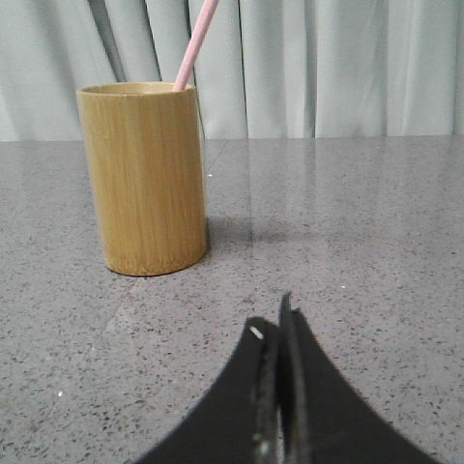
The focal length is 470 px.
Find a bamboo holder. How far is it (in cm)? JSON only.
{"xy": [138, 125], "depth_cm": 30.8}
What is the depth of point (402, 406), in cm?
22.5
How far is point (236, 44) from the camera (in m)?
0.712
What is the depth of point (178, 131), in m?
0.323
